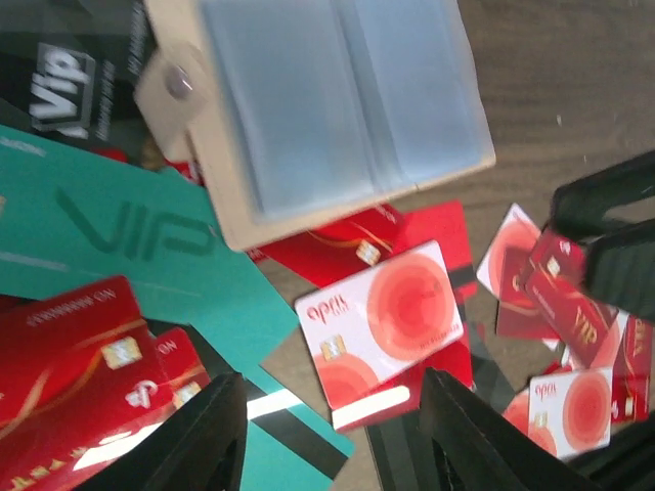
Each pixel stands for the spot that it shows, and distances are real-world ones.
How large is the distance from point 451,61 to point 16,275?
21.2 centimetres

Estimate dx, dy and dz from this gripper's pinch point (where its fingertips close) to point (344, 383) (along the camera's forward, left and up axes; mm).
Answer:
(93, -5, -28)

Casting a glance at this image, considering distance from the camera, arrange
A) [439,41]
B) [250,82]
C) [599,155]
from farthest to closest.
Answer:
[599,155]
[439,41]
[250,82]

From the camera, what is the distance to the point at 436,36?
0.202 meters

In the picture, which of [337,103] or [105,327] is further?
[337,103]

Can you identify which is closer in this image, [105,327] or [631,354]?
[105,327]

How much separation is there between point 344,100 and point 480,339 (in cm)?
15.0

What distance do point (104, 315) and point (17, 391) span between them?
35 mm

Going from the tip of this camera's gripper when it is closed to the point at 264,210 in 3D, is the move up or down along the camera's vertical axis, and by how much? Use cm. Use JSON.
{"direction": "up", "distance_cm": 5.1}

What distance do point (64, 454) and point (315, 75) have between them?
0.572ft

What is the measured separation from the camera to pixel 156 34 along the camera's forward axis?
150 millimetres

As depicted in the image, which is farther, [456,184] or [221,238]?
[456,184]

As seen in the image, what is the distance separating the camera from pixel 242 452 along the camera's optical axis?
8.7 cm

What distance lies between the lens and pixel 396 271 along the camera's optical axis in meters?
0.201

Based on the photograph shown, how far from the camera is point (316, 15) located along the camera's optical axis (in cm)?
17.3

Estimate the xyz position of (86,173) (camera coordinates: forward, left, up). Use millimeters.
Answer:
(143, 88, 27)

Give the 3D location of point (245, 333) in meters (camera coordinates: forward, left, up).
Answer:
(0.168, 0.036, -0.036)

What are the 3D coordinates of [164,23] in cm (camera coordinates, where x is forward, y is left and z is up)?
(15.0, 6.3, 8.5)

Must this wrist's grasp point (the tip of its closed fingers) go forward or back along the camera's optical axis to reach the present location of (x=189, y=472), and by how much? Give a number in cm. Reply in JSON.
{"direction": "back", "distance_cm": 3.6}

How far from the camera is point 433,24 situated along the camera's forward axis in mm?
201

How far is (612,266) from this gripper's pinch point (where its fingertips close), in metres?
0.069

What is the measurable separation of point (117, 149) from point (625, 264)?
16.2cm

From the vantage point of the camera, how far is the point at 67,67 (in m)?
0.142

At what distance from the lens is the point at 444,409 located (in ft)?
0.246

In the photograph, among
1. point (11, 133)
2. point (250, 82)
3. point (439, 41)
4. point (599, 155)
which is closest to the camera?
point (11, 133)

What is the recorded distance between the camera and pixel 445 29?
205mm

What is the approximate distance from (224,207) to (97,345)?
0.224ft
